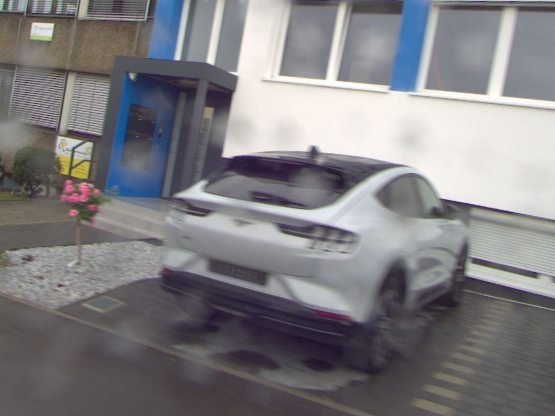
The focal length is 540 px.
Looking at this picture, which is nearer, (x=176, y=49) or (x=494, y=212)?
(x=494, y=212)

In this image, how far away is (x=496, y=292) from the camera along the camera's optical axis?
789 centimetres

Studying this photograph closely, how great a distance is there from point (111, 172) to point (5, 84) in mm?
9339

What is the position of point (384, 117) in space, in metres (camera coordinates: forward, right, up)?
(8.61, 1.70, 1.39)

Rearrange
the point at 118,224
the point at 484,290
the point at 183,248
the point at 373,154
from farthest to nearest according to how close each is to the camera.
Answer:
the point at 118,224 → the point at 373,154 → the point at 484,290 → the point at 183,248

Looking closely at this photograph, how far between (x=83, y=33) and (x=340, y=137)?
9636 mm

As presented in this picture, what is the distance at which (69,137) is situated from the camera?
15.4 metres

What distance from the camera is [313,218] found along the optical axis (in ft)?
11.9

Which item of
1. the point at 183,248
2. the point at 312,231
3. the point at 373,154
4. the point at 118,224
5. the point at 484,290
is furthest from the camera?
the point at 118,224

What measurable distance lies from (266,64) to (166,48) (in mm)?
2408

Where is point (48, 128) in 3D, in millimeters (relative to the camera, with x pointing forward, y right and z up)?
(15843, -6824, 2287)

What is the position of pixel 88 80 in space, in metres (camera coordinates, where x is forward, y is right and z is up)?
(15.03, -5.35, 3.49)

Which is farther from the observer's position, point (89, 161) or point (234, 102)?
point (89, 161)

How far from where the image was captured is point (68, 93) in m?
15.4

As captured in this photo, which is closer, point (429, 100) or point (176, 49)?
point (429, 100)

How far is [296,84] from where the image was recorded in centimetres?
935

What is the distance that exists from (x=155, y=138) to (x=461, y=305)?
6.80m

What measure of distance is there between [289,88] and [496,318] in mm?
4954

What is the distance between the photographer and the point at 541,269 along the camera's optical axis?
25.7 ft

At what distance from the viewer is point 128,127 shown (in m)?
10.2

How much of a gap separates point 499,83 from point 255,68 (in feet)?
13.5

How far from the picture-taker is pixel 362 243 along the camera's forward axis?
3691mm

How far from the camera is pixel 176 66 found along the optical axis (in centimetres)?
935
